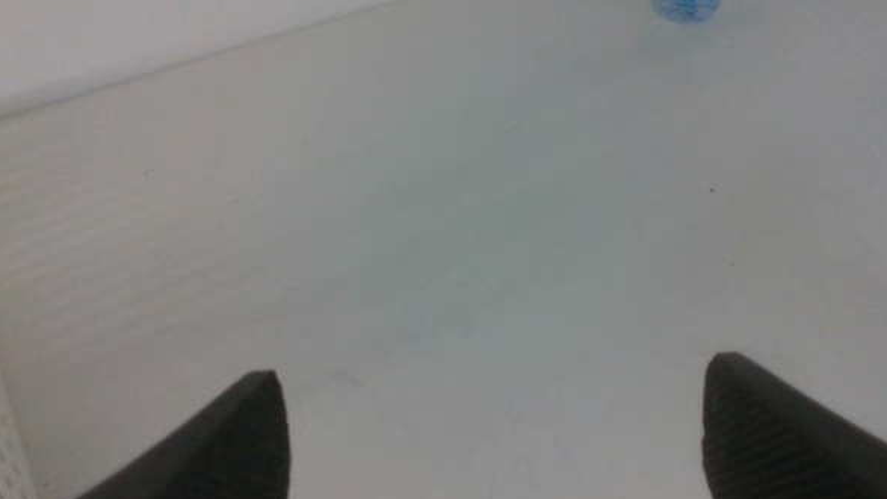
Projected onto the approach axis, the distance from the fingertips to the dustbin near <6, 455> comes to 198 mm.
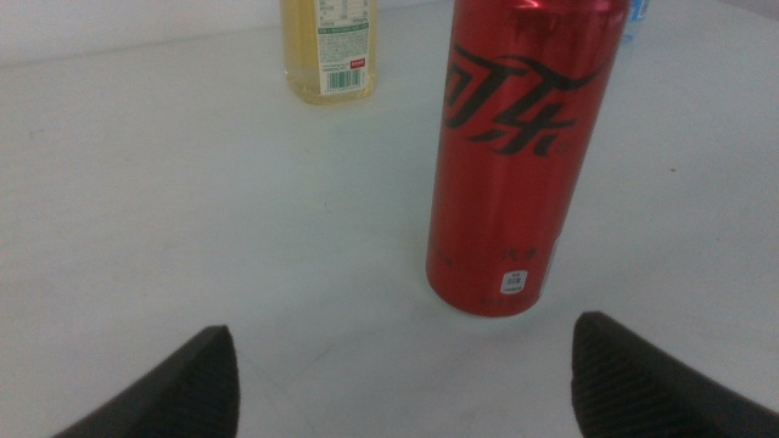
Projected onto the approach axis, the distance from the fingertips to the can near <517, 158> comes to 86 mm.
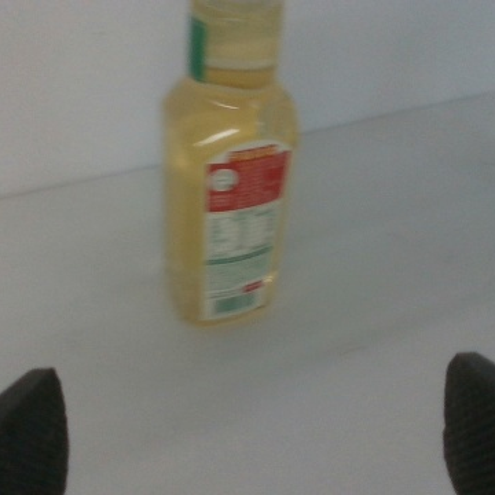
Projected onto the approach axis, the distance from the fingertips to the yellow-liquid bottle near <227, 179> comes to 190 mm.
